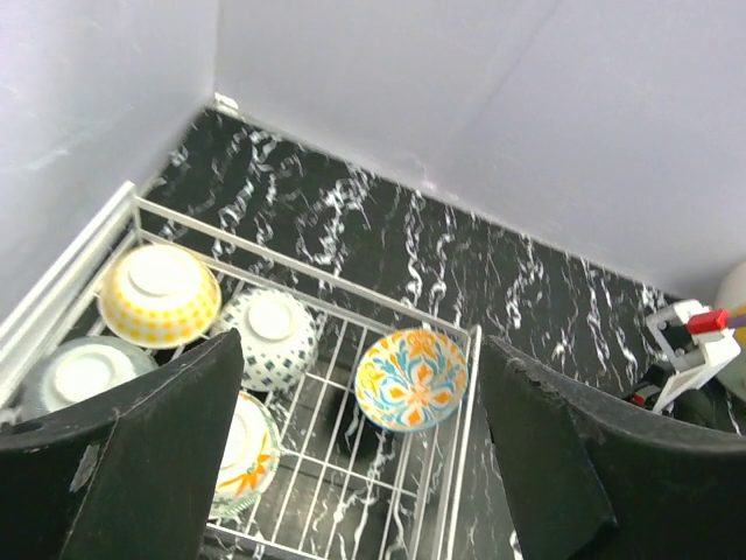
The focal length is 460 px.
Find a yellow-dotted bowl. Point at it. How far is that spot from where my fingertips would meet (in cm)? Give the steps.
Where the fingertips would meet: at (359, 341), depth ≈ 14.9 cm
Yellow-dotted bowl: at (159, 298), depth ≈ 44.2 cm
Forward = object depth - fingertip depth = 44.2 - 14.9 = 29.3 cm
Right of the fingertips ≈ -19.8 cm
Down from the fingertips ≈ -0.5 cm
Total distance = √(forward² + right² + down²) = √(29.3² + (-19.8)² + (-0.5)²) = 35.4 cm
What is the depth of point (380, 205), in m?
0.74
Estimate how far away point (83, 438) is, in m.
0.07
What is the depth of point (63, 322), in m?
0.46
